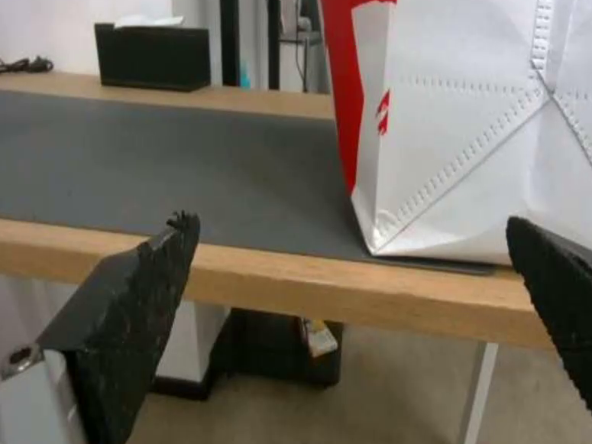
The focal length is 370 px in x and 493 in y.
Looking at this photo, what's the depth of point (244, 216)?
35.2 centimetres
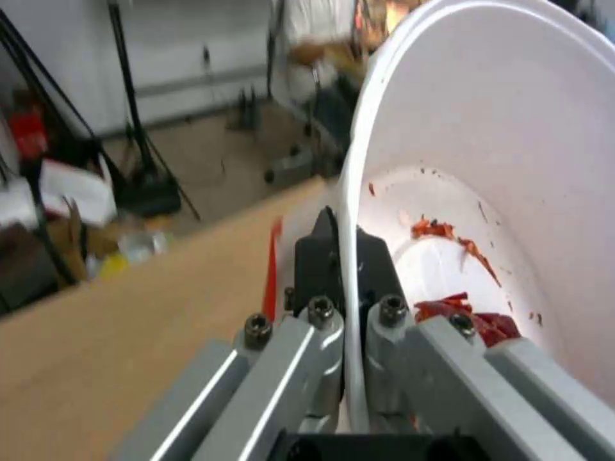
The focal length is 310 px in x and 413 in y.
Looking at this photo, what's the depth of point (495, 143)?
22.9 centimetres
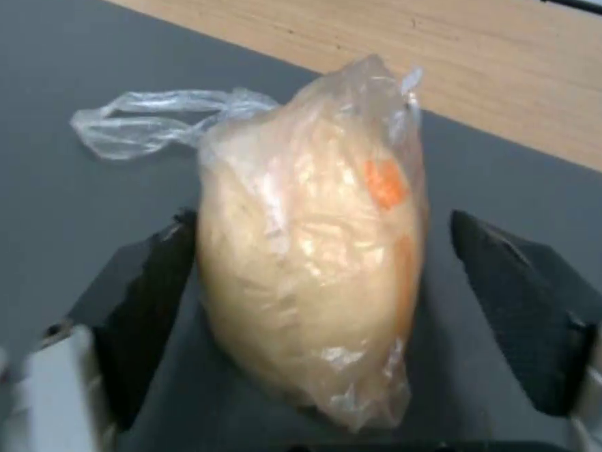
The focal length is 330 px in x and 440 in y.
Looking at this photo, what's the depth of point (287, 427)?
10.4 centimetres
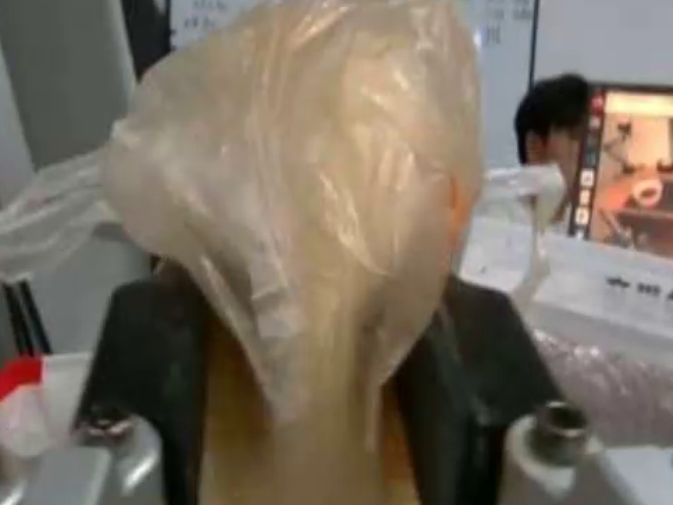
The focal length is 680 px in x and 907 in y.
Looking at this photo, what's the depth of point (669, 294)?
20.1 centimetres
